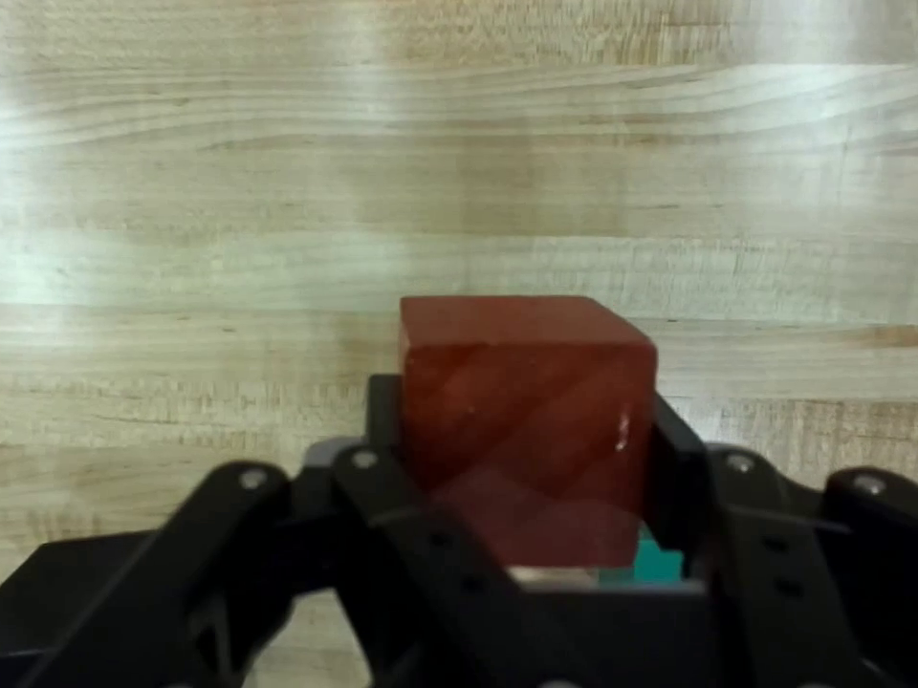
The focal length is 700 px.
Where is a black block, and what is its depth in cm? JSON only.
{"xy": [50, 593], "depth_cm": 22.5}
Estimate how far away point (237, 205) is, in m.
0.23
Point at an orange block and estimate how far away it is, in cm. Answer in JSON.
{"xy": [527, 421], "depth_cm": 14.0}
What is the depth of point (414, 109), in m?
0.22
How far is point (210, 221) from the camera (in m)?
0.23
